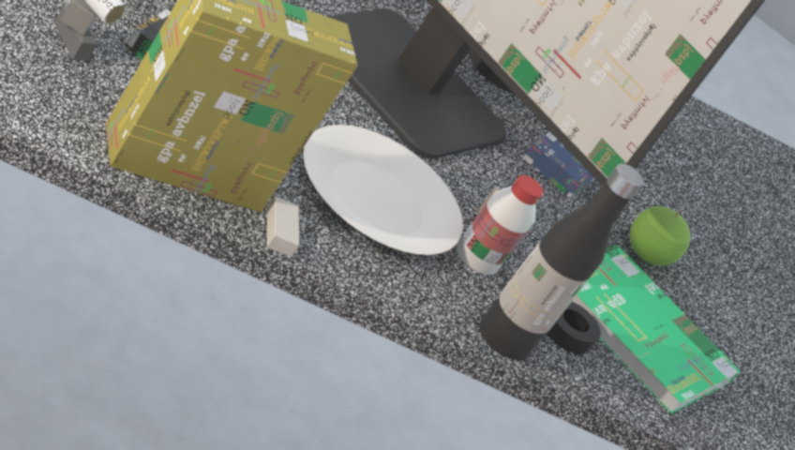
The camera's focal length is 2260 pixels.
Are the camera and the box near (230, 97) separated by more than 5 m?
No.
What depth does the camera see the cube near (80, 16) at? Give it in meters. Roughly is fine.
Roughly 2.2 m.
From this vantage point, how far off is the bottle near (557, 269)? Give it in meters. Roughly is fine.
Roughly 2.2 m.
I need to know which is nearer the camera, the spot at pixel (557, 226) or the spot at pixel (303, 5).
The spot at pixel (557, 226).
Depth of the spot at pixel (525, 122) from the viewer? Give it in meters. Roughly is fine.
Roughly 2.6 m.
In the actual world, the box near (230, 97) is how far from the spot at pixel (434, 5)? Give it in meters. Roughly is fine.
Roughly 0.4 m.
